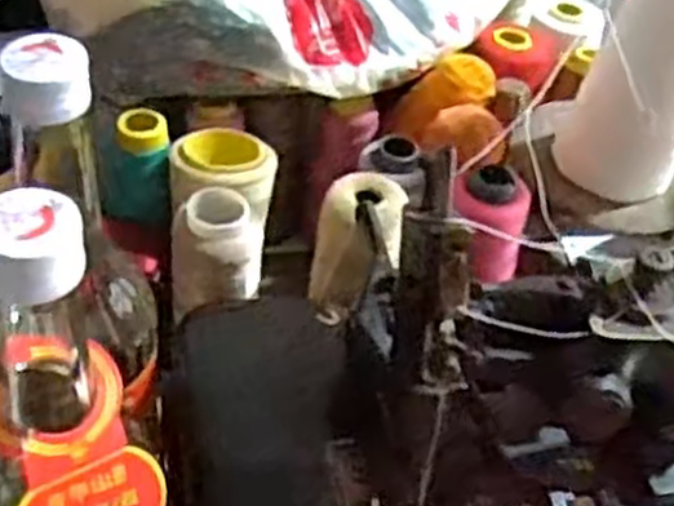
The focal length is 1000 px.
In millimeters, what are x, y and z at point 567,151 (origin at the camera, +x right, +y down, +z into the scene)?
(130, -57, 572)

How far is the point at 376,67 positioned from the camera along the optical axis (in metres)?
0.549

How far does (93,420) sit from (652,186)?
35.4cm

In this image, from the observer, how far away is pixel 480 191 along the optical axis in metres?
0.512

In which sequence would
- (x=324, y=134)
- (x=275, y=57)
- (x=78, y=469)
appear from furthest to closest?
(x=324, y=134) → (x=275, y=57) → (x=78, y=469)

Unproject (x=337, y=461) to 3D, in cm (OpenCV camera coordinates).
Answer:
(0.0, 8.1, 39.5)

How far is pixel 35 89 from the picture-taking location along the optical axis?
0.326 metres

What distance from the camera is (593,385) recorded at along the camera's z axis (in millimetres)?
349

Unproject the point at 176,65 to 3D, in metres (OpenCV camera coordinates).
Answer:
(-0.085, -0.099, 0.520)

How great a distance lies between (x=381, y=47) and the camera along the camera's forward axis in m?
0.553

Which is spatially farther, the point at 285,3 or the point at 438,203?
the point at 285,3

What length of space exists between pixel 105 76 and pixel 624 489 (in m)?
0.341

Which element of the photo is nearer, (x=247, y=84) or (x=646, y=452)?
(x=646, y=452)

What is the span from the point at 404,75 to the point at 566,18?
16.9cm

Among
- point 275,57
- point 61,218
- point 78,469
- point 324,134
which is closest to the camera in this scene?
point 61,218

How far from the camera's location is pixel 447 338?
13.03 inches

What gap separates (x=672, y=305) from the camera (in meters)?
0.353

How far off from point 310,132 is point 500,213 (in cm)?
12.8

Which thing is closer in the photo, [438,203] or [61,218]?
[61,218]

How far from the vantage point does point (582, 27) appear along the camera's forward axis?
25.95 inches

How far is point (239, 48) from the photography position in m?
0.519

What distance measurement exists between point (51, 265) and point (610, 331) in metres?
0.185

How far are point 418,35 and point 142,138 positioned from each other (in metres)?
0.169
